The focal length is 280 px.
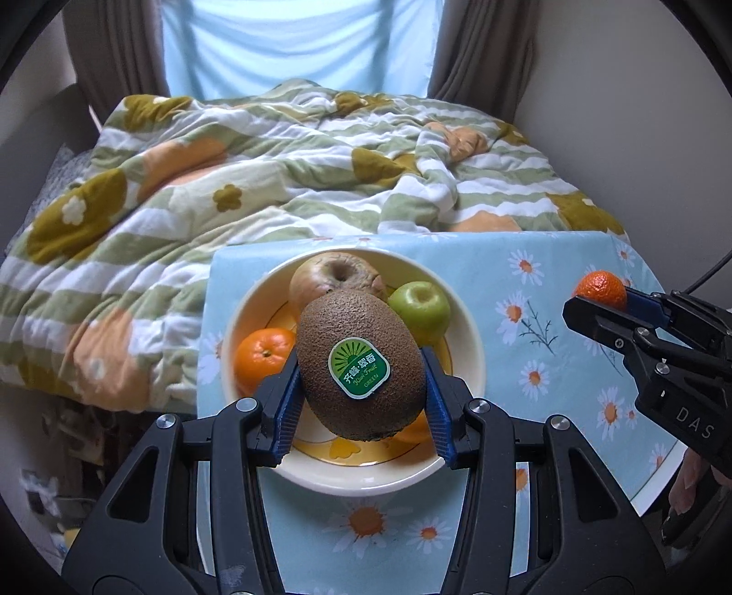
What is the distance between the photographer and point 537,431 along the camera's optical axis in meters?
0.064

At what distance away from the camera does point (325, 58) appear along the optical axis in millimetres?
1008

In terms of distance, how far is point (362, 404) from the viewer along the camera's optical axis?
0.290 ft

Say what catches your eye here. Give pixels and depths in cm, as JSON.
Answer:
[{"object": "cream fruit bowl", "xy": [471, 348], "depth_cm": 20.7}, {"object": "mandarin", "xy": [600, 289], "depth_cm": 10.9}, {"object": "brown kiwi", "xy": [362, 366], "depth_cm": 9.1}, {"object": "wrinkled brown apple", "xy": [336, 277], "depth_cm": 19.5}, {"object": "green apple", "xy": [421, 307], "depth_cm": 20.0}]

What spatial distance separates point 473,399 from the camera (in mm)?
79

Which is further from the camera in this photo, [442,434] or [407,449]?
[407,449]

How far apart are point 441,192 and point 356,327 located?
0.499 meters

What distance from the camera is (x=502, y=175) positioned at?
2.458ft

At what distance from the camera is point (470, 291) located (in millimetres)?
276

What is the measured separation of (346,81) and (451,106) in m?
0.524

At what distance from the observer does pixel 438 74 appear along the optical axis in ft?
3.478

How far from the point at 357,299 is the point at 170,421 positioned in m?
0.081

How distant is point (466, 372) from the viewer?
7.97 inches

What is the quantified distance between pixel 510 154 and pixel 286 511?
1.062 meters

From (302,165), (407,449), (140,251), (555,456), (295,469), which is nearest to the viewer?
(555,456)

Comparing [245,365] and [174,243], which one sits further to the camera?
[174,243]

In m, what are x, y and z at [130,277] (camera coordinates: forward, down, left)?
(0.435, -0.006, 0.484)

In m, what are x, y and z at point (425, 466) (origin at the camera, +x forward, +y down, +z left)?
(0.152, 0.122, -0.040)
